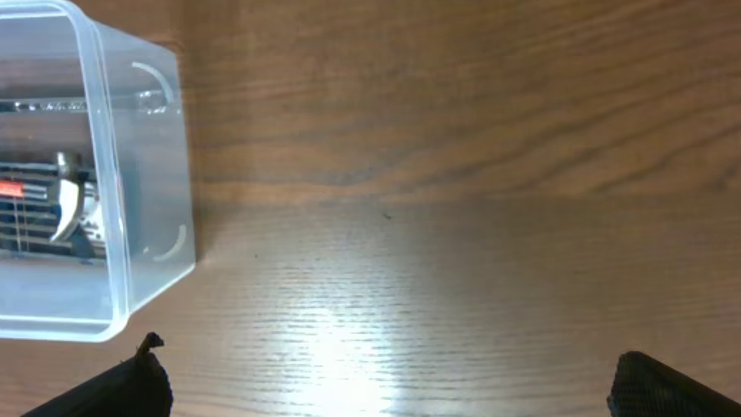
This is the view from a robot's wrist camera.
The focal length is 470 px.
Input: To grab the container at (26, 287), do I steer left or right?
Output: From what I can see, left.
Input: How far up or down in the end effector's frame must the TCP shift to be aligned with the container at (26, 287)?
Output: The gripper should go 4.8 inches down.
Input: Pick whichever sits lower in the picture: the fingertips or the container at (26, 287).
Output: In the picture, the fingertips appear lower than the container at (26, 287).
